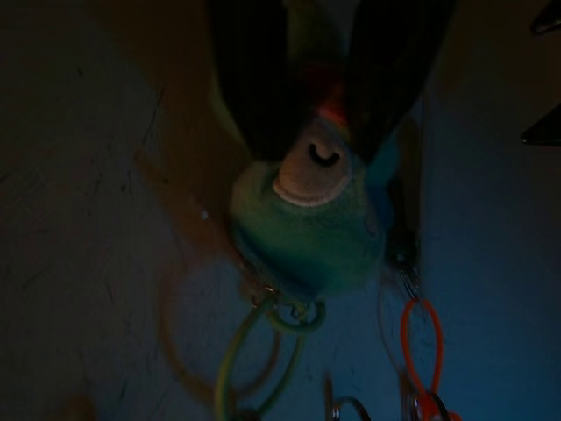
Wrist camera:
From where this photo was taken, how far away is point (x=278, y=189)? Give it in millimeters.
95 millimeters.
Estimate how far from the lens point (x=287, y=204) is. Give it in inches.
3.7 inches.
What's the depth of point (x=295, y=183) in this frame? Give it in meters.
0.092 meters.
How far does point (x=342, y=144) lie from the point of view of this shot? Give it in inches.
3.5 inches.
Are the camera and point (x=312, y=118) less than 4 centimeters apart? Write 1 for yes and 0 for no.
0
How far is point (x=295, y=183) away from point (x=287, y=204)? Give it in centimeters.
0.6 centimeters.
